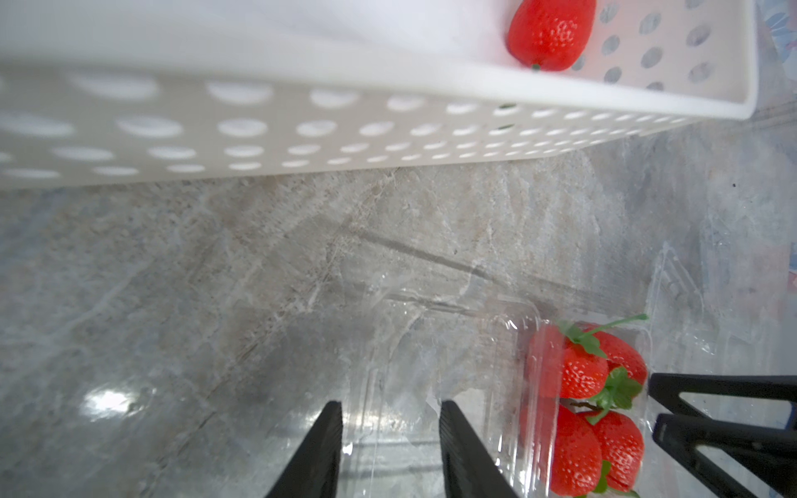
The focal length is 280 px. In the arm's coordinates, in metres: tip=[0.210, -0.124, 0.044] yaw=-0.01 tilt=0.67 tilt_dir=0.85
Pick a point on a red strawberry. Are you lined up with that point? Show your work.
Red strawberry: at (552, 25)
Where the gripper would land if lowered vertically: (358, 376)
Error right in the image ≈ 0.088 m
Error up in the image ≈ 0.158 m
Image right, in the arm's axes = (cos(yaw), sin(yaw)) = (cos(-0.01), sin(-0.01)) = (1.000, -0.010)
Image up, in the arm's axes = (-sin(yaw), cos(yaw)) = (0.010, 1.000)
Move = error right × image right + error up × image up = 0.088 × (1.000, -0.010) + 0.158 × (0.010, 1.000) = (0.090, 0.157) m
Goal = tip + move = (0.210, -0.124) + (0.090, 0.157) = (0.300, 0.033) m
Distance to move = √(0.090² + 0.157²) = 0.181 m
Lined up (within 0.02 m)? 0.181 ≥ 0.02, so no
